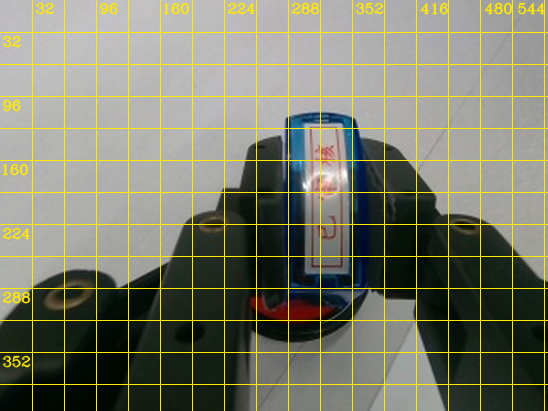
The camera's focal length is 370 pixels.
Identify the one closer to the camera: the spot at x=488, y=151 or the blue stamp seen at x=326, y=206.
The nearer one is the blue stamp seen at x=326, y=206.
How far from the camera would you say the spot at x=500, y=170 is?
20.0 centimeters.
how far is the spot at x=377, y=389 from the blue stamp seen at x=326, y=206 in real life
approx 9.3 centimeters
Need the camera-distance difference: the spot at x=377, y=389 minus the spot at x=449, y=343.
By about 7.5 centimeters.
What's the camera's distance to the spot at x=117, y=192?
Depth: 16.8 centimeters.
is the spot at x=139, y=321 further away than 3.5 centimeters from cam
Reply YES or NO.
YES
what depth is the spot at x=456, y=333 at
Looks like 7.3 centimeters.
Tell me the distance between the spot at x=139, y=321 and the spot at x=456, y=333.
Roughly 6.2 centimeters in a straight line.
